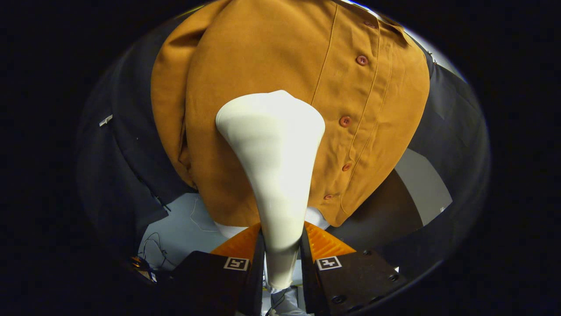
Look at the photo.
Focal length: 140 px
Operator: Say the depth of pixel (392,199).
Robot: around 22.4 cm
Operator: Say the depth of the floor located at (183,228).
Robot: around 92.7 cm
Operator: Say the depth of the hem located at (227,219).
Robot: around 25.1 cm
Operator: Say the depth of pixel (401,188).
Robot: around 21.1 cm
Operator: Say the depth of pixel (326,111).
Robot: around 15.0 cm
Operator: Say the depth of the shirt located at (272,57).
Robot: around 9.7 cm
